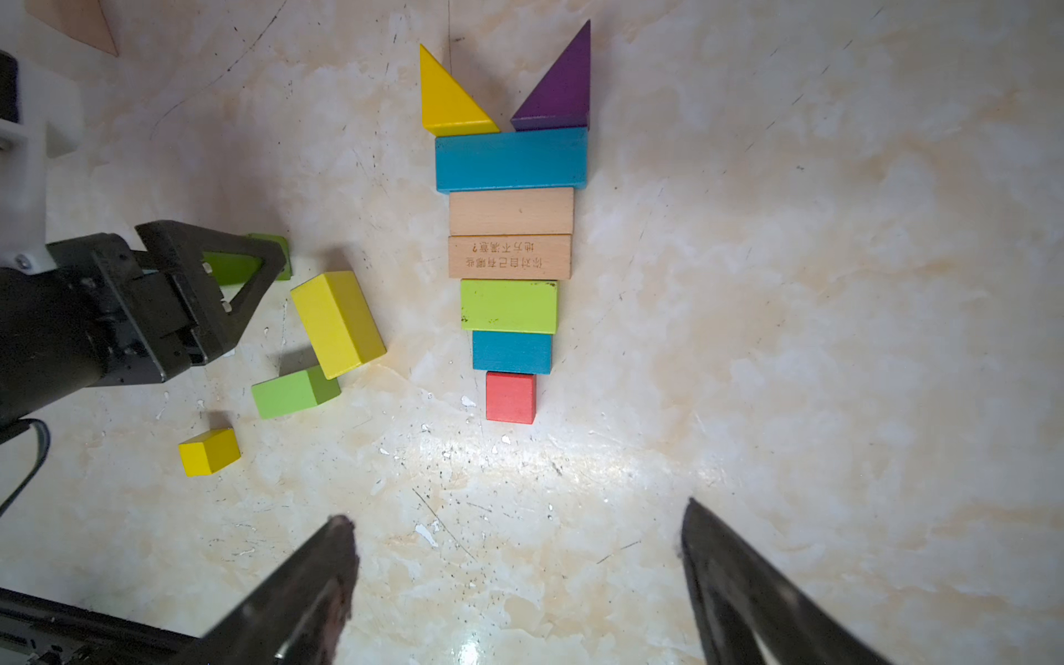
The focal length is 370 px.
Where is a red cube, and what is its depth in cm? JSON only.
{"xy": [511, 389], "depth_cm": 23.3}
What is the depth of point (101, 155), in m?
0.296
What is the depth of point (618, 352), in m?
0.232
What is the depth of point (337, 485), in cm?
29.1
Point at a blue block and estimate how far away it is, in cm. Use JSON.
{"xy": [518, 160], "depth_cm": 21.3}
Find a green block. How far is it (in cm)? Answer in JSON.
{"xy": [507, 306], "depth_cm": 22.7}
